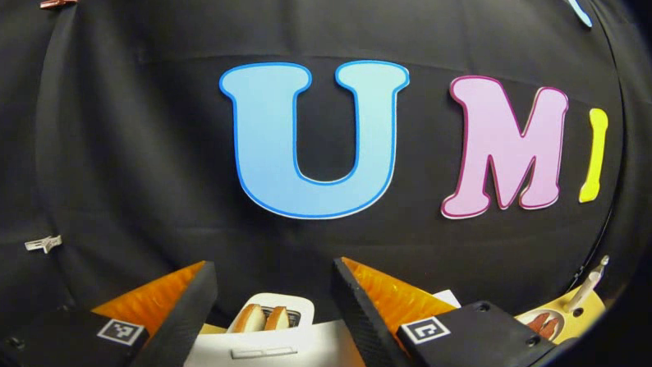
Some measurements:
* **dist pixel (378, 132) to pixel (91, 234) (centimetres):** 67.2
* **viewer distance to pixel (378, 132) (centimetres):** 42.0
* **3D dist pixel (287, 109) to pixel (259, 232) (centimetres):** 25.3
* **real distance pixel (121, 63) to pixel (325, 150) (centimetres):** 47.2
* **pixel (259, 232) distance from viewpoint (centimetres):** 46.0
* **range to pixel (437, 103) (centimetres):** 41.1
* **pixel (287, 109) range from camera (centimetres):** 40.9
